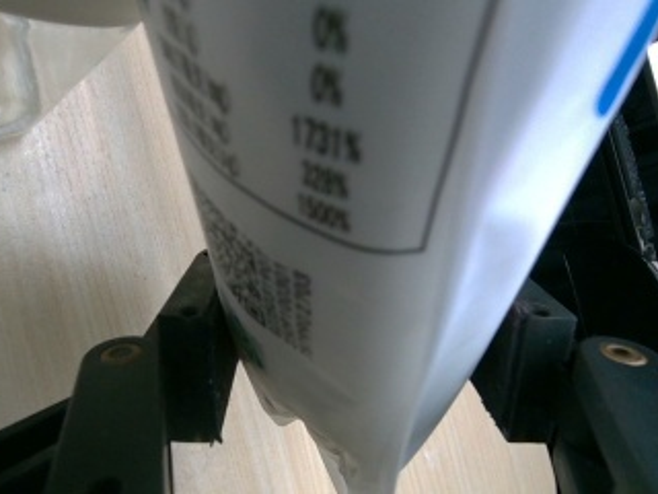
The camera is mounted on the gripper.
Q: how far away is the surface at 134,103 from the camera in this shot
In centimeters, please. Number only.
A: 17.0
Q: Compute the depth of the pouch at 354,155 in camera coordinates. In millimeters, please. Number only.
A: 41
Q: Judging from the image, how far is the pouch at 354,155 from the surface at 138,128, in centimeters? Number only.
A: 15.4
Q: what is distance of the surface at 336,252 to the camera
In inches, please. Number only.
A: 1.9
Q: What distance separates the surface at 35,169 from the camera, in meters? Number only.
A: 0.135
